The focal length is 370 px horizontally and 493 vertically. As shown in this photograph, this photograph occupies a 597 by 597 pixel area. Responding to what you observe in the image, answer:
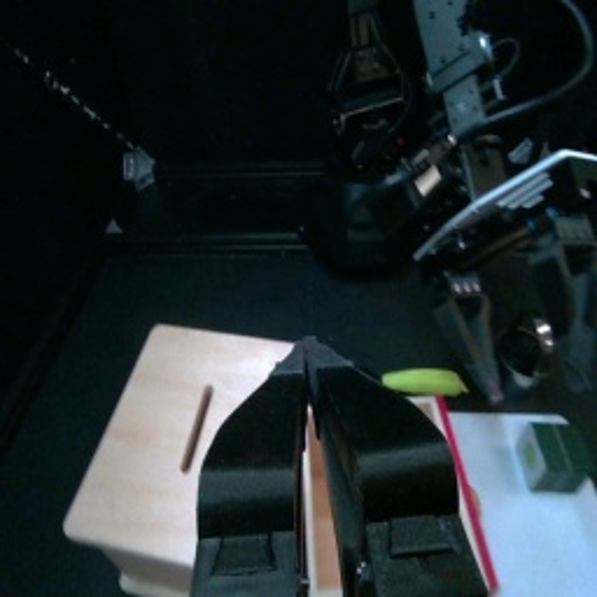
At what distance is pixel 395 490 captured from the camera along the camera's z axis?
71mm

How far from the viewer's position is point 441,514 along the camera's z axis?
2.81 inches

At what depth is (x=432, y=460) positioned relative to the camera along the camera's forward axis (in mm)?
72

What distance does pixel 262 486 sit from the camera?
0.070 metres

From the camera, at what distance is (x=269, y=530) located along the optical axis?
0.070 metres
